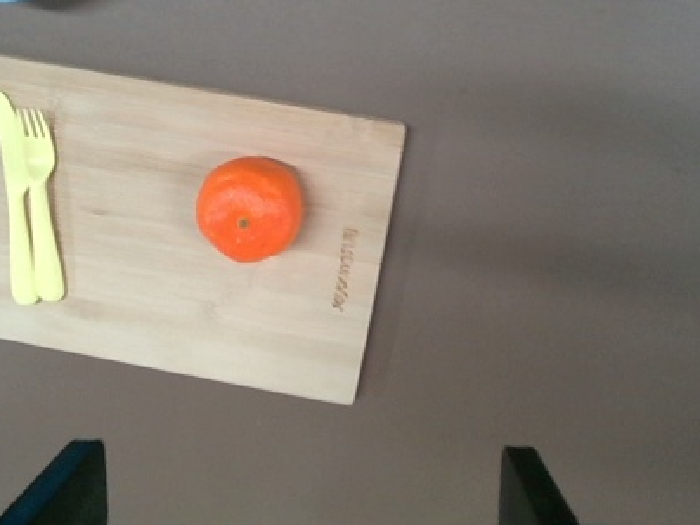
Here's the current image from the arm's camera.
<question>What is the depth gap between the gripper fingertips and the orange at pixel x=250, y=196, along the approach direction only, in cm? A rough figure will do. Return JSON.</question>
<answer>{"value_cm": 29}</answer>
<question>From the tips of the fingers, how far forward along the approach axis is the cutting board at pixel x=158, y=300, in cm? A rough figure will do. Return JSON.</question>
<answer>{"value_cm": 38}</answer>
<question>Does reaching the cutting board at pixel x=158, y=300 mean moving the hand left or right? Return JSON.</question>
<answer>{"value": "left"}</answer>
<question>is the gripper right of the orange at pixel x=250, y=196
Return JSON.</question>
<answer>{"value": true}</answer>
